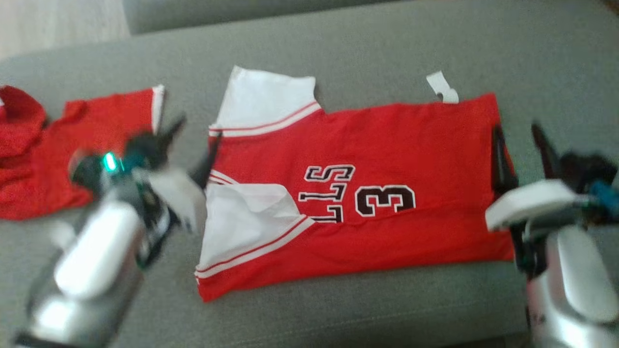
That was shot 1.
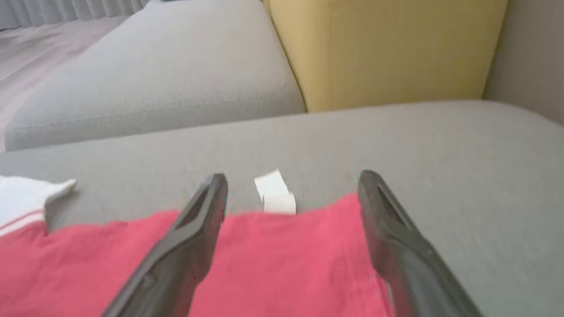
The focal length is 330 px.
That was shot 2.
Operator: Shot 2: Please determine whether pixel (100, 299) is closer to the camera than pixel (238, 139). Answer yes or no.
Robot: Yes.
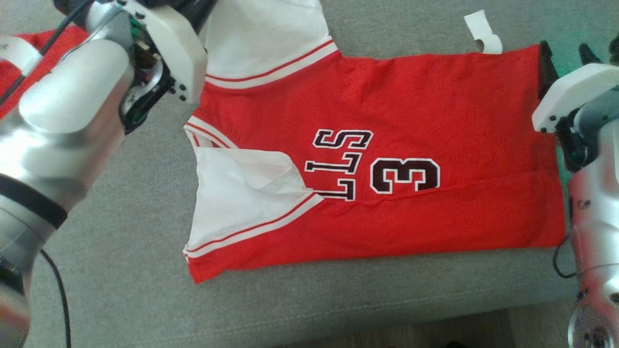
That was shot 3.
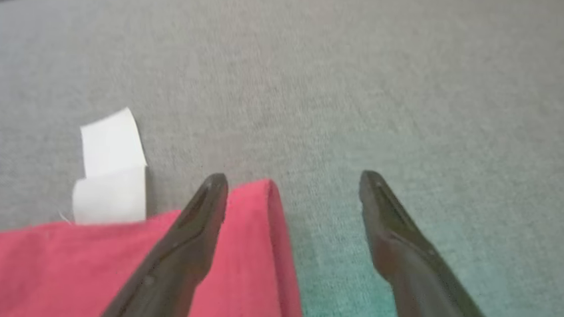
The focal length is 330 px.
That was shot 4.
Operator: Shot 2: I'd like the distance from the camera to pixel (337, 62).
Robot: 0.516 m.
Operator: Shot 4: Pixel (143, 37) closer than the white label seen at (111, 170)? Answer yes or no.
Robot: No.
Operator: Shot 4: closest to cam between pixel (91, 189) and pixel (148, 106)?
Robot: Pixel (91, 189).
